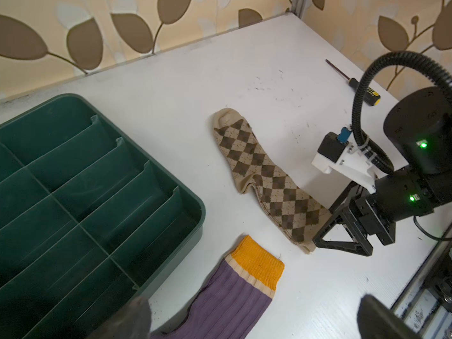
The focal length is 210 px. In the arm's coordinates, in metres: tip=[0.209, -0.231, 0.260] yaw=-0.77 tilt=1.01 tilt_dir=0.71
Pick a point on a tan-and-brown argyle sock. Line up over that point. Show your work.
Tan-and-brown argyle sock: at (298, 215)
Where the gripper would land: (227, 319)
Offset right in the picture ≈ 0.117 m
Offset up in the picture ≈ 0.151 m
Picture right, in the arm's axes = (cos(yaw), sin(yaw)) = (cos(-0.77), sin(-0.77)) = (0.718, -0.696)
Picture up, in the arm's axes = (-sin(yaw), cos(yaw)) = (0.696, 0.718)
Move = offset right * picture right + offset up * picture up = 0.117 * (0.718, -0.696) + 0.151 * (0.696, 0.718) = (0.189, 0.027) m
Target = tip + move = (0.209, -0.231) + (0.189, 0.027) = (0.398, -0.204) m
Distance to move = sqrt(0.189^2 + 0.027^2) = 0.191 m
Lined up to begin with (within 0.02 m)? 0.191 >= 0.02, so no
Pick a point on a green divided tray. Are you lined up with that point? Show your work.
Green divided tray: at (63, 256)
Where the gripper would land: (227, 319)
Offset right in the picture ≈ -0.223 m
Offset up in the picture ≈ 0.069 m
Picture right, in the arm's axes = (cos(yaw), sin(yaw)) = (cos(-0.77), sin(-0.77)) = (0.718, -0.696)
Picture up, in the arm's axes = (-sin(yaw), cos(yaw)) = (0.696, 0.718)
Move = offset right * picture right + offset up * picture up = -0.223 * (0.718, -0.696) + 0.069 * (0.696, 0.718) = (-0.112, 0.205) m
Target = tip + move = (0.209, -0.231) + (-0.112, 0.205) = (0.097, -0.026) m
Distance to move = sqrt((-0.112)^2 + 0.205^2) = 0.234 m
Lined up (within 0.02 m)? 0.234 >= 0.02, so no
